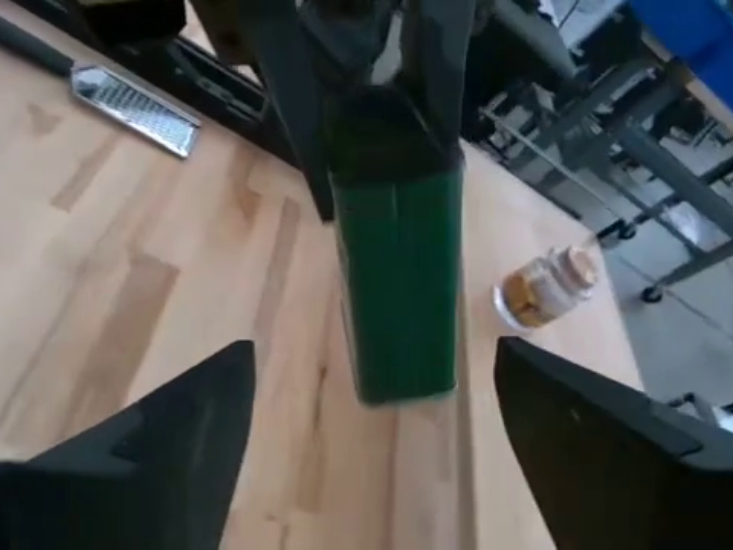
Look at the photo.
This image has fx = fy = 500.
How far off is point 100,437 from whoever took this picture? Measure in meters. roughly 0.061 m
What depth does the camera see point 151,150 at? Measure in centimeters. roughly 43.1 cm
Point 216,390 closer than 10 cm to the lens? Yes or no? yes
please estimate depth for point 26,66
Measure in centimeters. roughly 39.6 cm
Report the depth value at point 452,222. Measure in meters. roughly 0.122 m
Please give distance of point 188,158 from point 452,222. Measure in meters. roughly 0.392 m
